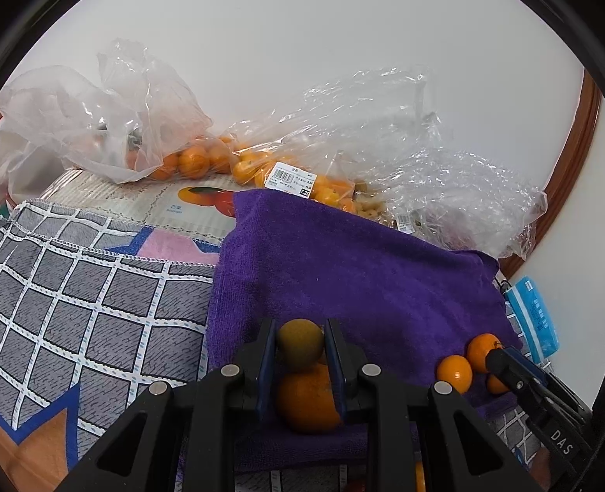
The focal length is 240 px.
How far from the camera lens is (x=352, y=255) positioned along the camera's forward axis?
239 millimetres

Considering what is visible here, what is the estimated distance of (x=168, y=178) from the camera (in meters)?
0.241

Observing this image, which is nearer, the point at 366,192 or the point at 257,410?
the point at 257,410

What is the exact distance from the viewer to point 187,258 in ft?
0.560

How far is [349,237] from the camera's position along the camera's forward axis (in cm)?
24.1

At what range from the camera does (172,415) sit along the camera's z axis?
0.053 meters

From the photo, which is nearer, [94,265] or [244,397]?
[244,397]

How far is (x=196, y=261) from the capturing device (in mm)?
171

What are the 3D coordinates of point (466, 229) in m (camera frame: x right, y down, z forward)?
(0.240, -0.029, 0.292)

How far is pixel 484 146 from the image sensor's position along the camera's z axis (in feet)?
1.104

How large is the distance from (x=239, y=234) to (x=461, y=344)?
9.73 inches

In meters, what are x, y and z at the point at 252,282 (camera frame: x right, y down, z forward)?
(-0.029, 0.021, 0.132)

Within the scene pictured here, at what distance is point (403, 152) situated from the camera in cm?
29.5

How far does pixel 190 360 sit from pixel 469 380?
20.6cm

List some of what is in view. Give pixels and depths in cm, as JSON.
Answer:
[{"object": "printed fruit box", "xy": [179, 212], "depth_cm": 20.8}, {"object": "dull greenish-brown round fruit", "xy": [300, 344], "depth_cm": 10.2}]

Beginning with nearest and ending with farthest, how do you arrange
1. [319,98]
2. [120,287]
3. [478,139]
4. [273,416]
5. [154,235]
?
1. [273,416]
2. [120,287]
3. [154,235]
4. [319,98]
5. [478,139]

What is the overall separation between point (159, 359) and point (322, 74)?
0.370m
